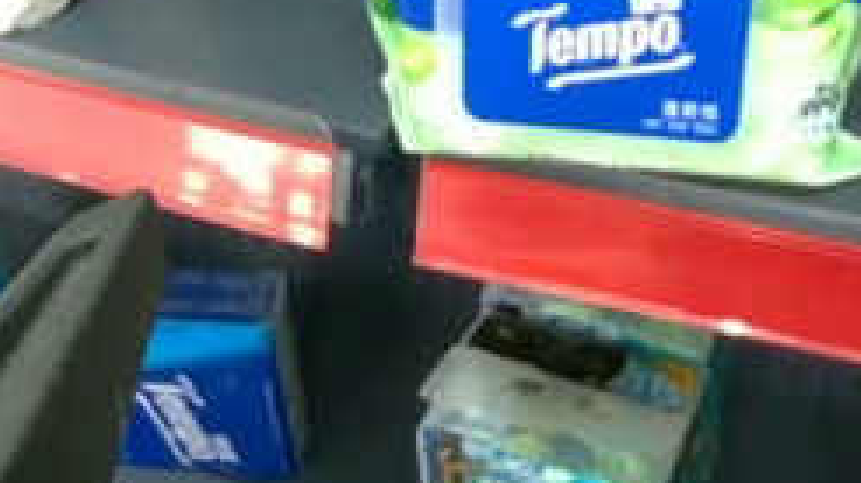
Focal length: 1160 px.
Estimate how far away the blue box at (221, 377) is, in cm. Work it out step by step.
True span ≈ 13.8 cm
Edge pixels: (211, 470), (233, 272)
Span in pixels = sqrt((233 - 211)^2 + (470 - 272)^2) = 199 px
Depth = focal length * true span / span in pixels = 1160 * 13.8 / 199 = 80.4 cm
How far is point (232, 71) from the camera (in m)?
0.446
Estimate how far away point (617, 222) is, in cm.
40.4
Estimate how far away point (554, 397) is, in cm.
59.5
